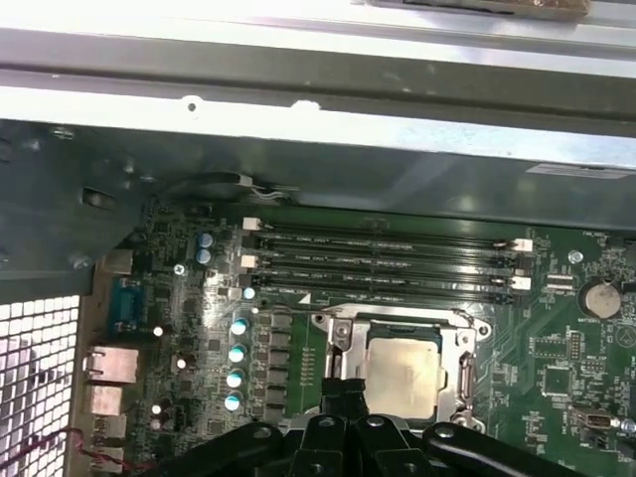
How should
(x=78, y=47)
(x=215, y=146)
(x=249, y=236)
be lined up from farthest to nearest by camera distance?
1. (x=249, y=236)
2. (x=215, y=146)
3. (x=78, y=47)

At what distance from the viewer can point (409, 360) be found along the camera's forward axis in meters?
0.216

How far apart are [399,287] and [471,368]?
5.9 cm

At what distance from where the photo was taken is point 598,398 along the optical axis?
22.5cm

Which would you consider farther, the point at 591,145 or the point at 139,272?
the point at 139,272

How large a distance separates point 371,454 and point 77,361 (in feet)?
0.518

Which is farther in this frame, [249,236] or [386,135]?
[249,236]

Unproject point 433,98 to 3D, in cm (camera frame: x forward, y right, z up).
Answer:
(7.9, 2.4, 2.9)

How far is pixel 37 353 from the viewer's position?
0.526ft

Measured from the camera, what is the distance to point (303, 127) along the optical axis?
0.260 ft

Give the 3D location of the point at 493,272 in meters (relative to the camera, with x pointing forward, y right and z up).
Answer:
(0.224, 0.101, -0.017)

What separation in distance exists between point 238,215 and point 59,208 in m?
0.108

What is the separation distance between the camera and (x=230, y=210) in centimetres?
22.8

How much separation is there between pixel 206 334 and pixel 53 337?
0.076 m

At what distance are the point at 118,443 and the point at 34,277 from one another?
108 millimetres

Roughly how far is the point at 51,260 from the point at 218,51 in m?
0.110

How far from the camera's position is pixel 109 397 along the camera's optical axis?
19.4cm

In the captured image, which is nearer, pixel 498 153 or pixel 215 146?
pixel 498 153

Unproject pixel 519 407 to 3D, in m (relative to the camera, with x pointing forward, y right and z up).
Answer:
(0.224, 0.117, -0.095)

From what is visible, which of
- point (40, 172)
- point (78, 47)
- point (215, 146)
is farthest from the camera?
point (215, 146)

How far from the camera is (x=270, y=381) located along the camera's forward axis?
21.7 centimetres

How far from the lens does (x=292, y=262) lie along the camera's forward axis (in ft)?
0.737

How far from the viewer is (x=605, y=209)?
17.7 cm
